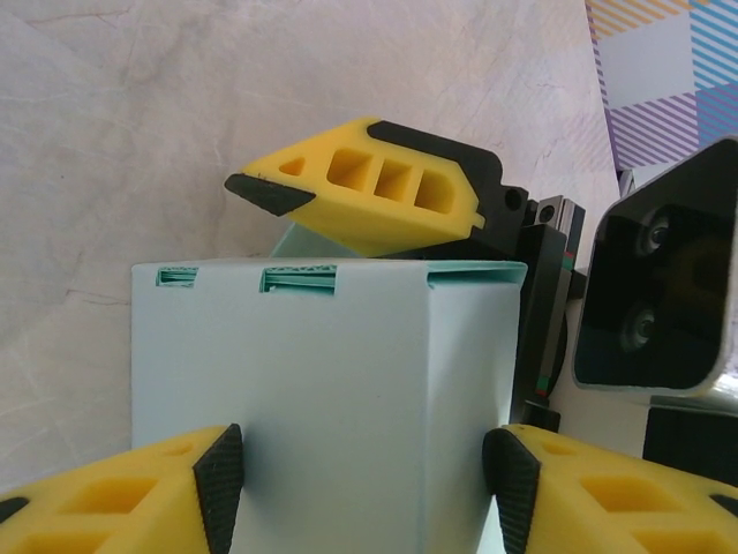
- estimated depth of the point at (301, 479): 0.082 metres
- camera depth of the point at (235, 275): 0.097 metres
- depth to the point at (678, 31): 0.483 metres
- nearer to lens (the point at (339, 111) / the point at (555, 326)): the point at (555, 326)
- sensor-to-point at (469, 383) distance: 0.078 metres
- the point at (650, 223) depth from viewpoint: 0.090 metres
